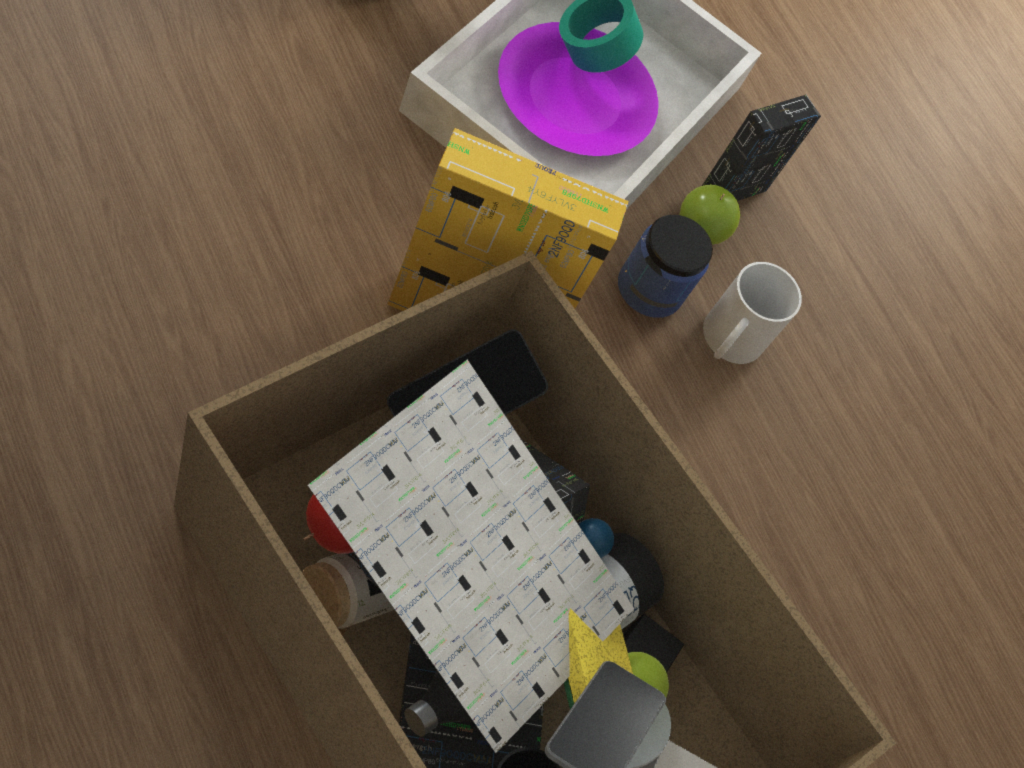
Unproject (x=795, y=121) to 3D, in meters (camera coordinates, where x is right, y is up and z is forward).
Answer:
(0.349, 0.323, 1.710)

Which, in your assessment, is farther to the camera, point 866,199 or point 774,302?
point 866,199

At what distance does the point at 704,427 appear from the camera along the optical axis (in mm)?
1664

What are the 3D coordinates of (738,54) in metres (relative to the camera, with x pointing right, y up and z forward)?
(0.308, 0.448, 1.886)

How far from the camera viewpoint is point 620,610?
1357 millimetres

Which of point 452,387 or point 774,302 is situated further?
point 774,302

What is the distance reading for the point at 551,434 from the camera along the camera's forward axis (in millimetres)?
1553

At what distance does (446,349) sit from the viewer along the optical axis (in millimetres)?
1516

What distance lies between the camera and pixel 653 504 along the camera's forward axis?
4.729 ft

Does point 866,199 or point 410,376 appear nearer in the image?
point 410,376

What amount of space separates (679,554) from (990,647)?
0.449 meters

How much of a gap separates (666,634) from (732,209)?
0.573 m

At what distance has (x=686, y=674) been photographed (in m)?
1.505

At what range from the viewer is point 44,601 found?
1.362 metres

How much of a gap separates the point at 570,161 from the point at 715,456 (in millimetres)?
435

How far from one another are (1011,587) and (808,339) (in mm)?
388

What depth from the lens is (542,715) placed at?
4.694 ft

